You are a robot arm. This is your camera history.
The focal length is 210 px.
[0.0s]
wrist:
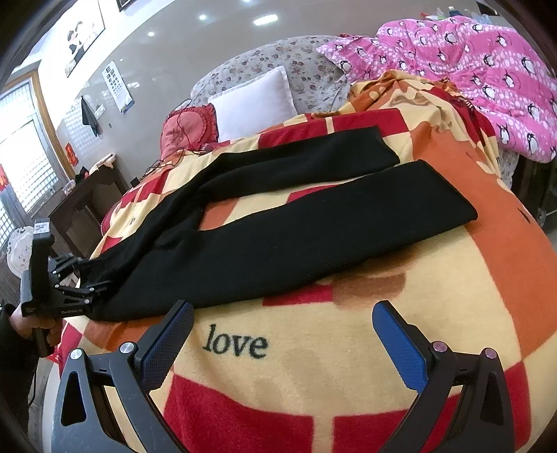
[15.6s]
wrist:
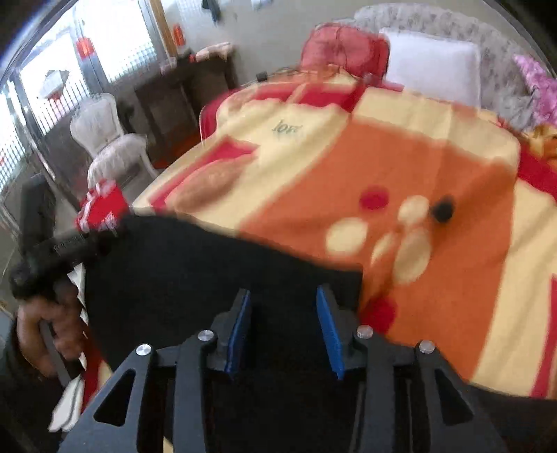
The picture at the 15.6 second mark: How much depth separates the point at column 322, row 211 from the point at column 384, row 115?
4.0 centimetres
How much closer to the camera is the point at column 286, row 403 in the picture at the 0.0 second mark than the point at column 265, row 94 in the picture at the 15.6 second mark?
22.0 centimetres
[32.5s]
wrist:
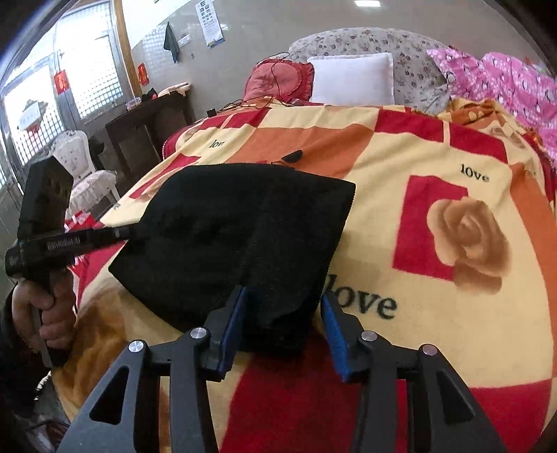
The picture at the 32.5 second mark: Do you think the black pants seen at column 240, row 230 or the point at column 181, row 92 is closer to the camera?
the black pants seen at column 240, row 230
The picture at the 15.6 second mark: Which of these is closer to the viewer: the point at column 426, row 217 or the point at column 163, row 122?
the point at column 426, row 217
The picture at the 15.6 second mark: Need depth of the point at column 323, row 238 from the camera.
15.3 centimetres
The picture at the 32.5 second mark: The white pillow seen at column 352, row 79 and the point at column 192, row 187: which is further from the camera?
the white pillow seen at column 352, row 79
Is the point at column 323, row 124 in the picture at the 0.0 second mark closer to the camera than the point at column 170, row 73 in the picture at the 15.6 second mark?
yep
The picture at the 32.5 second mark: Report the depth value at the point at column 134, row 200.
34.0 centimetres
